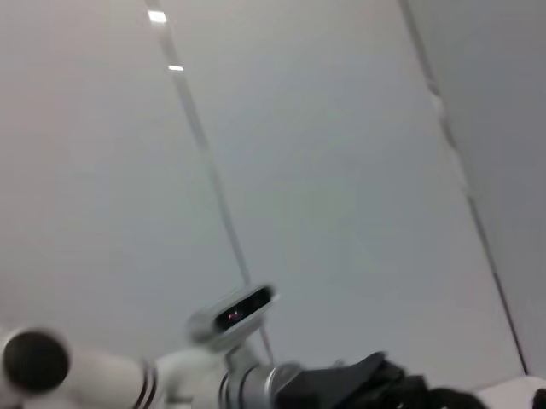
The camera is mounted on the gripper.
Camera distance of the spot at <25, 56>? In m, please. 0.828 metres
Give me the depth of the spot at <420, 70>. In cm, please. 90.2 centimetres
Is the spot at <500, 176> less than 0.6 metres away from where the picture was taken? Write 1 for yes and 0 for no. 0
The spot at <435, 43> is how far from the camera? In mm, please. 890 millimetres
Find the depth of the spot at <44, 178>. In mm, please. 833 millimetres
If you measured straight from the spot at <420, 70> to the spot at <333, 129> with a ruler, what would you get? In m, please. 0.185 metres
